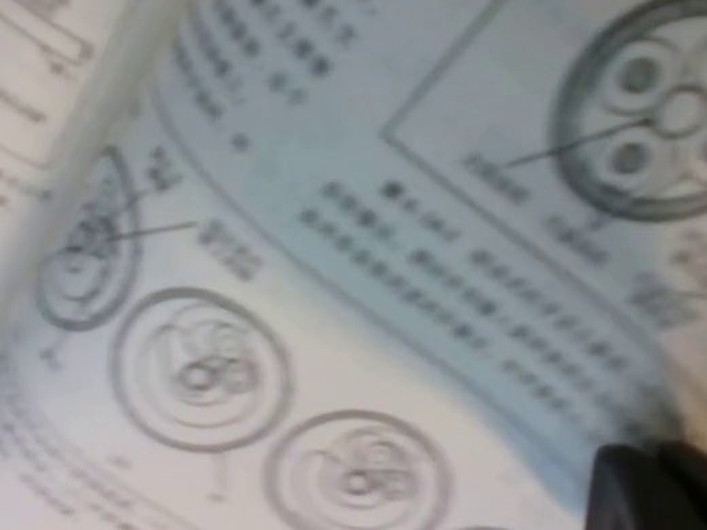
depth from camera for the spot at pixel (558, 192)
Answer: 11.1 cm
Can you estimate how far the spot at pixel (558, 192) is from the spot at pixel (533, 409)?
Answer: 3.2 cm
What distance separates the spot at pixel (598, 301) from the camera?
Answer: 11.5 cm
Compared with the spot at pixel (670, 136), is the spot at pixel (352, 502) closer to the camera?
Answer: Nope
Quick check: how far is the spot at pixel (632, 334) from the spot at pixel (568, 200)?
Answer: 2.1 cm
